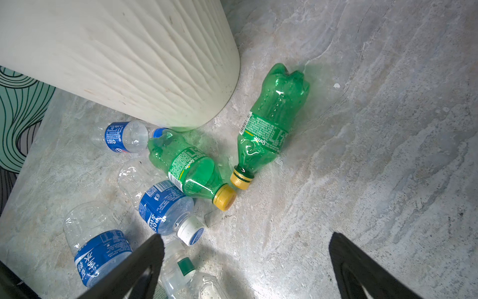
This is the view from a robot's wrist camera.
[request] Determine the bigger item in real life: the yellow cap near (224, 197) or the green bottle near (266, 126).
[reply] the green bottle
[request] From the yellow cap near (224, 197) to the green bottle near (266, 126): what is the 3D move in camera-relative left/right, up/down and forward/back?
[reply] 5.2cm right, 8.5cm up, 1.2cm back
